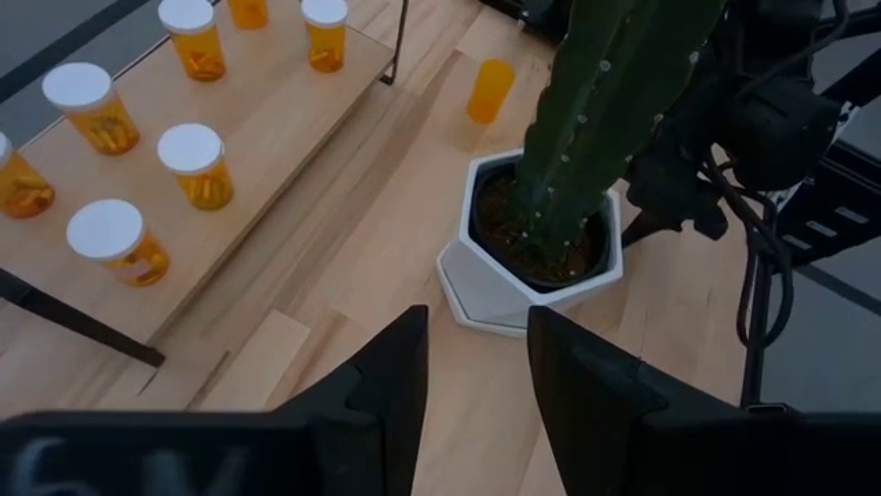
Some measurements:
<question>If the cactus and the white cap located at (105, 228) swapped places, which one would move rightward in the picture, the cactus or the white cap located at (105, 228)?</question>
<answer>the white cap</answer>
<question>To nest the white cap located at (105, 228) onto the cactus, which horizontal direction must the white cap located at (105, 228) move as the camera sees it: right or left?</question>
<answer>right</answer>
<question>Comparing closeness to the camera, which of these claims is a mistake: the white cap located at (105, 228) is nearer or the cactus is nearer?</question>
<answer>the white cap is nearer</answer>
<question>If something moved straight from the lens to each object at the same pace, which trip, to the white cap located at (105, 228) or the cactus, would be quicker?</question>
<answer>the cactus</answer>
